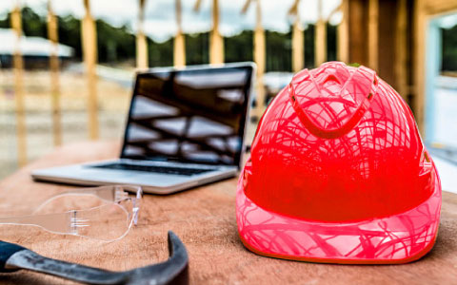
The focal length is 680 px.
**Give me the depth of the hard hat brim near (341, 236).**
About 0.748 m.

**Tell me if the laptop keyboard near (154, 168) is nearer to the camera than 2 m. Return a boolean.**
True

